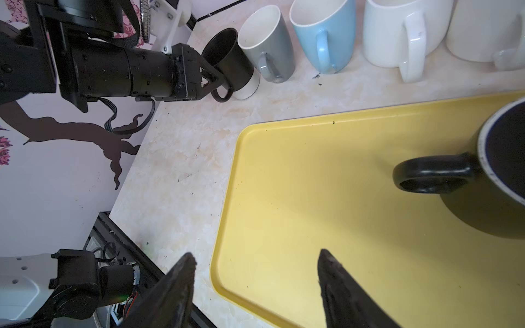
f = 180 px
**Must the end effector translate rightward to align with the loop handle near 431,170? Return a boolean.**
true

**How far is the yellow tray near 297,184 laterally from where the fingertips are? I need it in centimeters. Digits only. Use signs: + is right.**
+6.3

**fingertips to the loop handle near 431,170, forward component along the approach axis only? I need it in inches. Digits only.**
2.5

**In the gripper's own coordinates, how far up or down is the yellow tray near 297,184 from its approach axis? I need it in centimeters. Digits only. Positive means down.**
+7.2

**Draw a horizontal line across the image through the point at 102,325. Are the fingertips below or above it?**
above

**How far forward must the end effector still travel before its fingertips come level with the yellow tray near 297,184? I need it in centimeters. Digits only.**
17.5

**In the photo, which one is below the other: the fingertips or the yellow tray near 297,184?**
the fingertips

